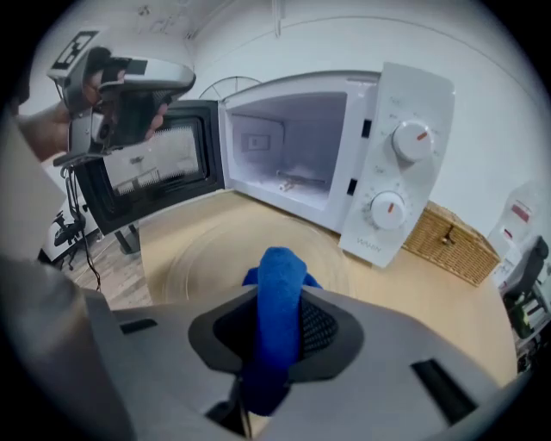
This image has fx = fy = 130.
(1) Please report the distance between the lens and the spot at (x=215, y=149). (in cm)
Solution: The camera sees the spot at (x=215, y=149) at a depth of 29.7 cm.
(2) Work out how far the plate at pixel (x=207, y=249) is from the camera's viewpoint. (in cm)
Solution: The plate at pixel (x=207, y=249) is at a depth of 19.4 cm.
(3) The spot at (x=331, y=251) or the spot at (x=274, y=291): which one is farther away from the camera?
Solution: Comparing the spot at (x=331, y=251) with the spot at (x=274, y=291), the object at greater depth is the spot at (x=331, y=251).
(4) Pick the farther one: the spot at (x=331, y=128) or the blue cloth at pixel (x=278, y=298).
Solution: From the camera's viewpoint, the farther of the spot at (x=331, y=128) and the blue cloth at pixel (x=278, y=298) is the spot at (x=331, y=128).
